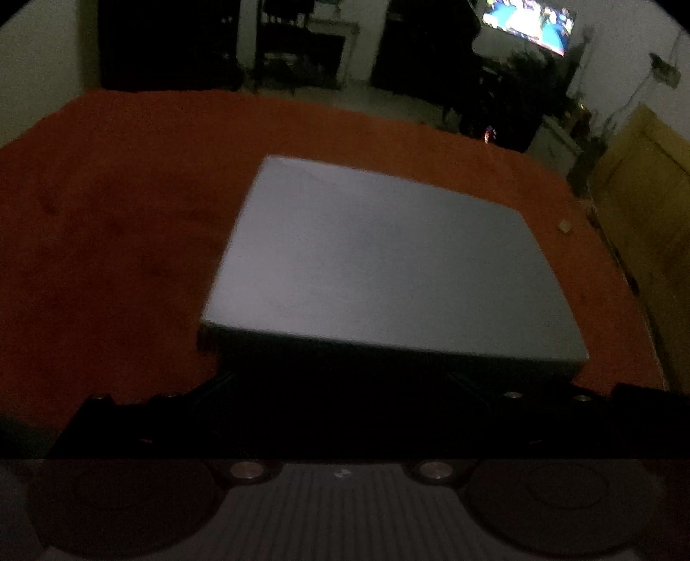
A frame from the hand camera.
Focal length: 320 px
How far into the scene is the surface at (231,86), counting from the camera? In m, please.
The camera is 2.18m from the surface at (231,86).

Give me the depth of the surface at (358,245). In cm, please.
Roughly 26cm from the viewpoint.

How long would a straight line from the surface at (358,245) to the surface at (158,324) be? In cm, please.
Straight line: 23cm.

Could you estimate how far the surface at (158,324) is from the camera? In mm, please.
The surface at (158,324) sits about 308mm away.

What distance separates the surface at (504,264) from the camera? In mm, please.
Approximately 283mm.

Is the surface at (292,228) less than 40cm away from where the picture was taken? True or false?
true

